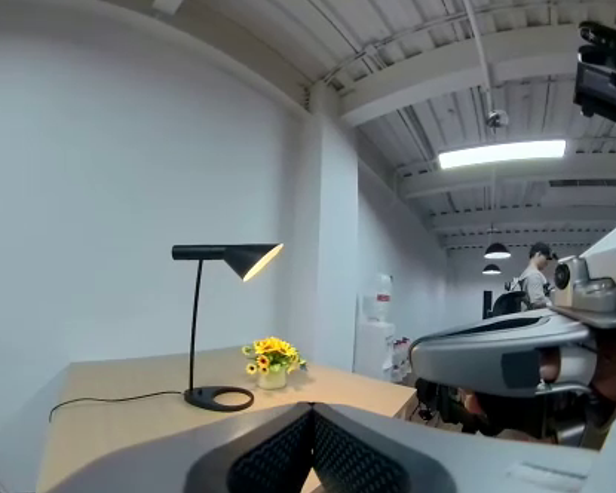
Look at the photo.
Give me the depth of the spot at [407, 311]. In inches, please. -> 133.1 in
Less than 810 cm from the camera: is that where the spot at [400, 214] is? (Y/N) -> Y
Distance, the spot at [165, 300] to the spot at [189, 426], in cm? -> 72.0 cm
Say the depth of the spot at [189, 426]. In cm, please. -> 36.9 cm
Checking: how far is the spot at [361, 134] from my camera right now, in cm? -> 263.3 cm
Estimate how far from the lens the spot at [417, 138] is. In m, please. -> 2.554 m
